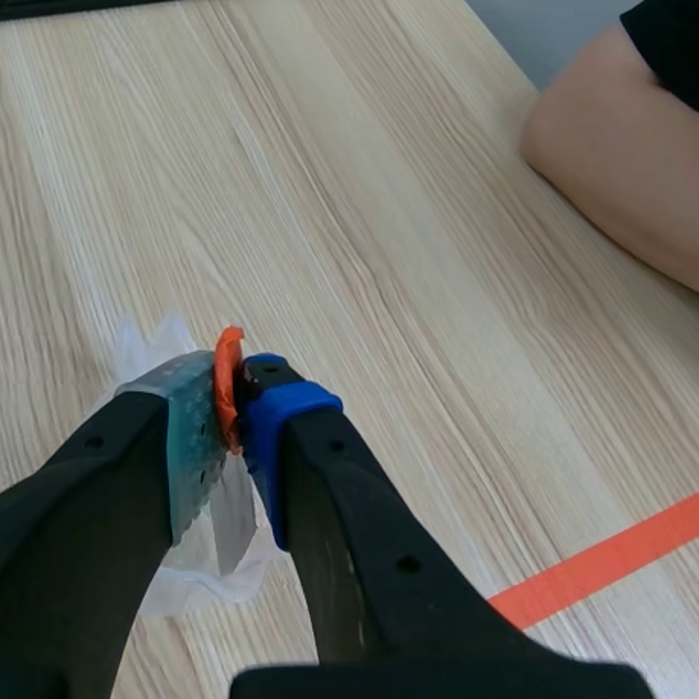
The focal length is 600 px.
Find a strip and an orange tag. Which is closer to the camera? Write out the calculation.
Strip: pixel (564, 585), depth: about 31.0 cm
Orange tag: pixel (229, 346), depth: about 12.6 cm
Depths: 12.6 < 31.0
Closer: orange tag
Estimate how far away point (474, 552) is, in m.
0.314
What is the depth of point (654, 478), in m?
0.343
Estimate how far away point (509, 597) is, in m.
0.304
